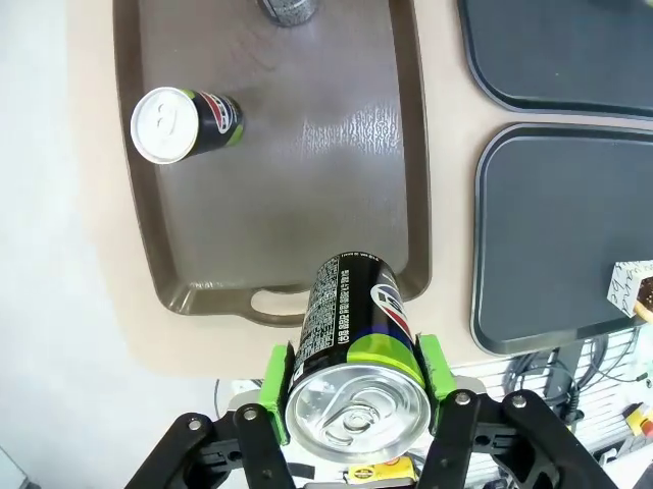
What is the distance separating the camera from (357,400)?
0.117 m

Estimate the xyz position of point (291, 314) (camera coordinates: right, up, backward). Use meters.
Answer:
(-0.037, -0.067, -0.382)

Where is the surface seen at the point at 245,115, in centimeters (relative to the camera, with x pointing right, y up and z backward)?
(-7.7, 12.7, -32.9)

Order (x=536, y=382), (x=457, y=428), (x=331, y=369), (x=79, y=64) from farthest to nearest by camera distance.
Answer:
(x=536, y=382) > (x=79, y=64) > (x=331, y=369) > (x=457, y=428)

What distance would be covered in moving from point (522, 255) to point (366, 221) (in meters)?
0.179

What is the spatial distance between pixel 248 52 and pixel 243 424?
1.043 feet

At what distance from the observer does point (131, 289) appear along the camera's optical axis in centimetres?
40.6

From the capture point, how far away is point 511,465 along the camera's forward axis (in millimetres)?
91

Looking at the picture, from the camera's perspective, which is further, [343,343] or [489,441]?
[343,343]

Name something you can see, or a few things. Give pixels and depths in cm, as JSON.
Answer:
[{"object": "can", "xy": [357, 337], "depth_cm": 12.9}]

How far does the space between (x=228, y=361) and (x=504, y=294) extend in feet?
1.110

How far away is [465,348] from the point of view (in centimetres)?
41.2

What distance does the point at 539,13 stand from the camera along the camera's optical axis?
276 millimetres

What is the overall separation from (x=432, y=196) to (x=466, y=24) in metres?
0.175

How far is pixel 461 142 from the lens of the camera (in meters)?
0.332

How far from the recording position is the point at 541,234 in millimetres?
358

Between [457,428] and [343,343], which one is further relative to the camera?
[343,343]

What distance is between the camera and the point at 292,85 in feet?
1.043
